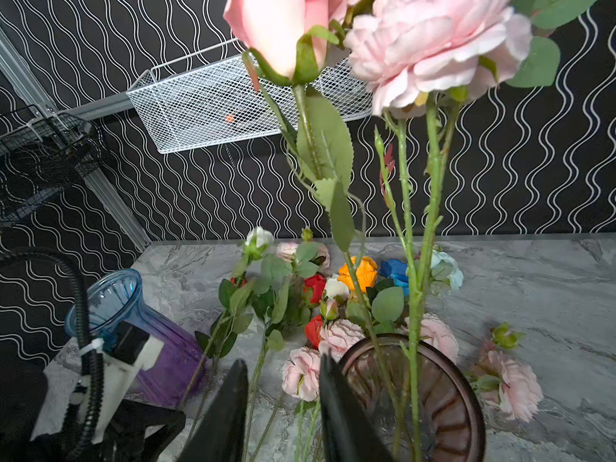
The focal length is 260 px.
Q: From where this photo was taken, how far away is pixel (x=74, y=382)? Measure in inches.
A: 19.3 in
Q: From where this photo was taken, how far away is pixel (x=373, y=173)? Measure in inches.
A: 22.0 in
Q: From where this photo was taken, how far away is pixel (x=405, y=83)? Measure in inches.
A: 4.7 in
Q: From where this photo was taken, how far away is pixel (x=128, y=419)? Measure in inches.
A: 9.6 in
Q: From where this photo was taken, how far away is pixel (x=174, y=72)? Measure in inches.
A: 19.5 in
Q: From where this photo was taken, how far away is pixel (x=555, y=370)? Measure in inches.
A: 14.9 in
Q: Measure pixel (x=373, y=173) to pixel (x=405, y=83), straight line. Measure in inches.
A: 17.8 in
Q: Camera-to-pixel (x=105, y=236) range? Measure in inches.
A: 28.7 in
